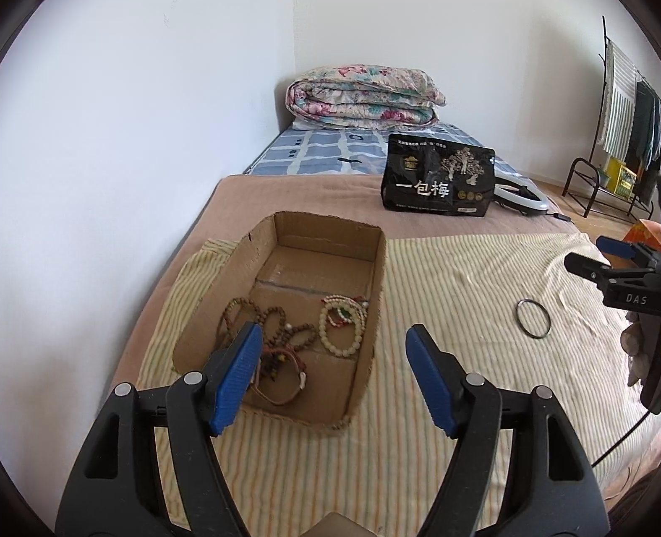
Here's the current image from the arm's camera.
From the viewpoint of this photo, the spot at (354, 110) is 0.998m away.
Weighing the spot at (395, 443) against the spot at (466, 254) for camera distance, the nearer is the spot at (395, 443).
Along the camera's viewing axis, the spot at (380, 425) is 0.212m out.
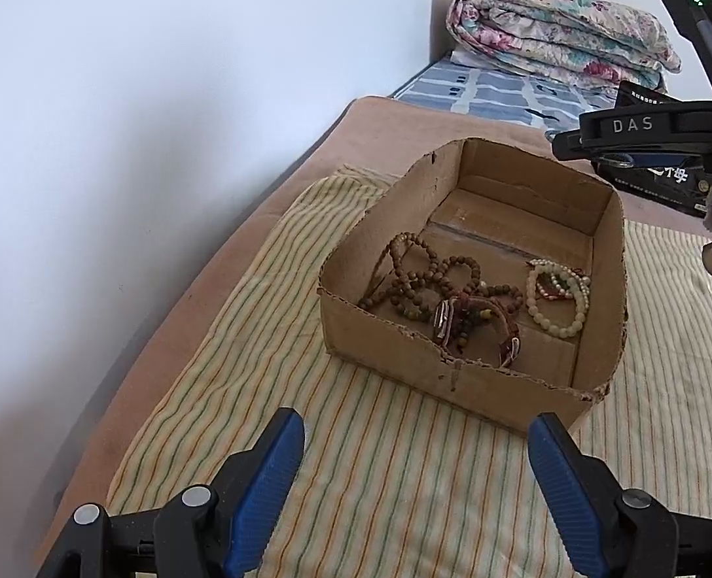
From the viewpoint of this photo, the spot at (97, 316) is 0.249m away.
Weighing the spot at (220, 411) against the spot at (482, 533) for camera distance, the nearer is the spot at (482, 533).
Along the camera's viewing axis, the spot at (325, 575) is 0.161m out.
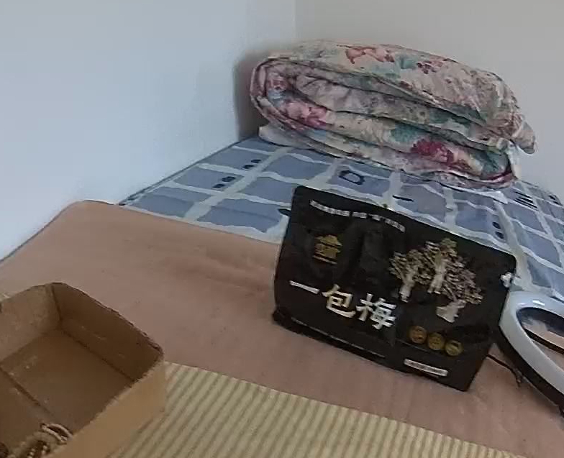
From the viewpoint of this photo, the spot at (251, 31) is 1.189m away.
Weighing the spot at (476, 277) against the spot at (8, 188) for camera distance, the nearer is the spot at (476, 277).
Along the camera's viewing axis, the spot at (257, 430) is 0.337m out.
